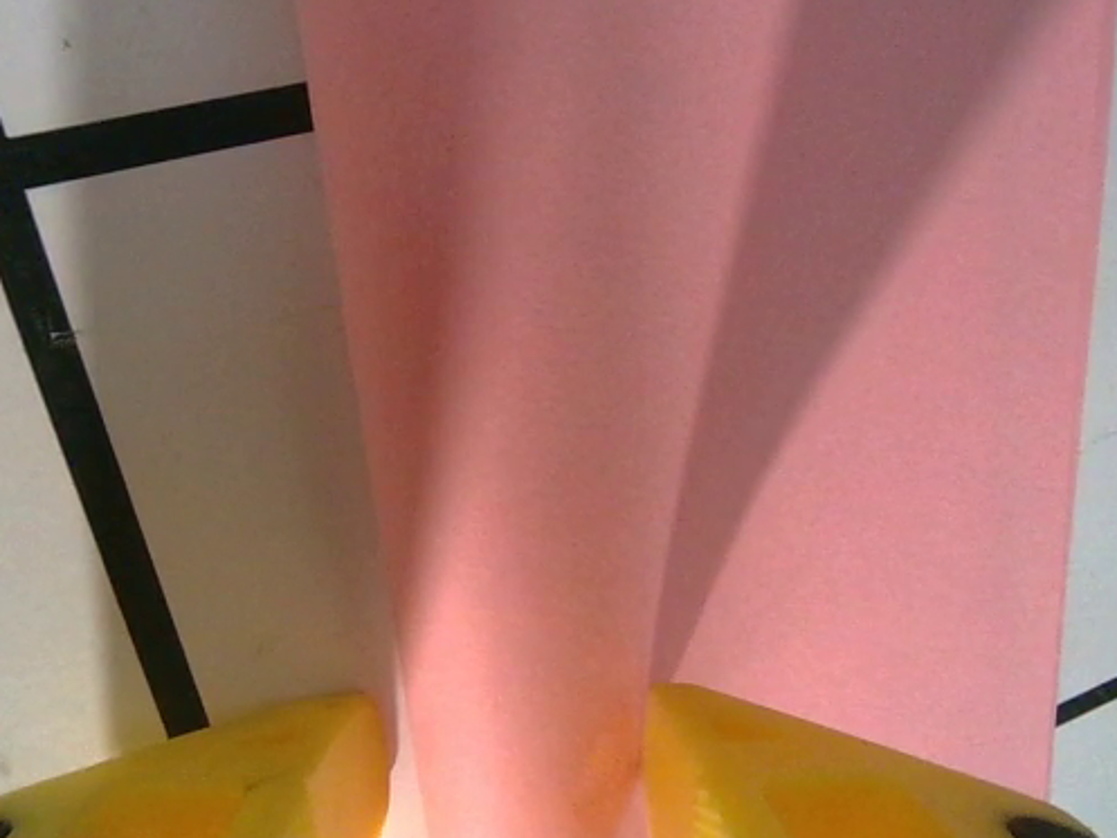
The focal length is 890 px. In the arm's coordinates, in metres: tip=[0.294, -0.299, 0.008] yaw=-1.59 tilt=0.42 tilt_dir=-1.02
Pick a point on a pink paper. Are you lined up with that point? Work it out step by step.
Pink paper: pixel (711, 153)
Going straight down, the gripper lands at: (499, 724)
Error right in the image ≈ 0.021 m
Error up in the image ≈ 0.058 m
Image right, in the arm's axes = (cos(yaw), sin(yaw)) = (cos(-1.59), sin(-1.59)) = (-0.019, -1.000)
Image up, in the arm's axes = (-sin(yaw), cos(yaw)) = (1.000, -0.019)
Move = error right × image right + error up × image up = 0.021 × (-0.019, -1.000) + 0.058 × (1.000, -0.019) = (0.058, -0.022) m
Goal = tip + move = (0.294, -0.299) + (0.058, -0.022) = (0.352, -0.321) m
Length of the move = √(0.058² + (-0.022)²) = 0.062 m
Lined up (within 0.02 m)? 0.062 ≥ 0.02, so no
